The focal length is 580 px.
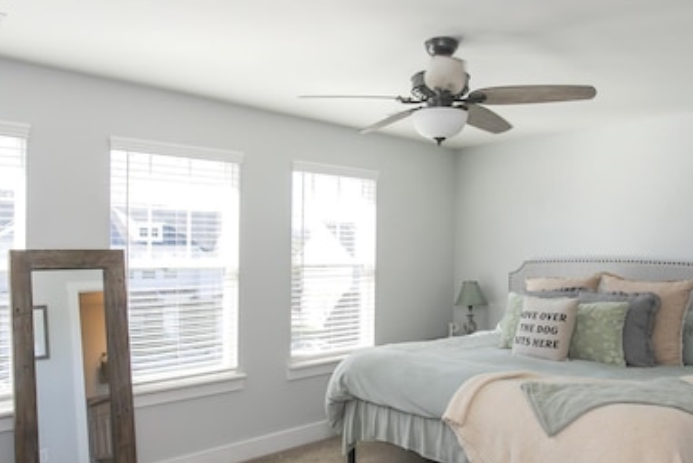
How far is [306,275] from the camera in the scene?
4.42m

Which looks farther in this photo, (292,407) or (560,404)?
(292,407)

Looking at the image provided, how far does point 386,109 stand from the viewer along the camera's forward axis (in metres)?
4.04

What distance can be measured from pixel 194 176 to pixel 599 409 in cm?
270

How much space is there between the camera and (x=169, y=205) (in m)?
3.68

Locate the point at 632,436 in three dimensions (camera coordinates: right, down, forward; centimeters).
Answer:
(109, 78, 222)

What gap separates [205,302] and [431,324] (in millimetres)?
2284

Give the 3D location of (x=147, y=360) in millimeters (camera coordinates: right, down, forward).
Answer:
(-1239, 806, 3576)

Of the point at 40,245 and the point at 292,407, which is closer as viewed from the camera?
the point at 40,245

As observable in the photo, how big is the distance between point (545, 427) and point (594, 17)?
1730 mm

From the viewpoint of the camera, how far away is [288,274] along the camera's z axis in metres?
4.26

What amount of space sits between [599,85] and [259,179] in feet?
7.36

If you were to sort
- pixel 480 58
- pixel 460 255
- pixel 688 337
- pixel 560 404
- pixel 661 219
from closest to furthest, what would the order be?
1. pixel 560 404
2. pixel 480 58
3. pixel 688 337
4. pixel 661 219
5. pixel 460 255

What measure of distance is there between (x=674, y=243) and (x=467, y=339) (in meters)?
1.63

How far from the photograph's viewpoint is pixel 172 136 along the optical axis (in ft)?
12.0

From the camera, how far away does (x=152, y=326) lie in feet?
11.9

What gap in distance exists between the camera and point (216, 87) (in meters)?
3.58

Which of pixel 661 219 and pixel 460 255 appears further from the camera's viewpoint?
pixel 460 255

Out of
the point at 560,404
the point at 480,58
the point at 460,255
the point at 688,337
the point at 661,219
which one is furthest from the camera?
the point at 460,255

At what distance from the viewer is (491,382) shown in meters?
2.83

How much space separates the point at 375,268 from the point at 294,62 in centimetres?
220

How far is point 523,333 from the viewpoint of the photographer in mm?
3634

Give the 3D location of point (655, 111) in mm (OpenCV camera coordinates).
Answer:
(2116, -821, 4054)
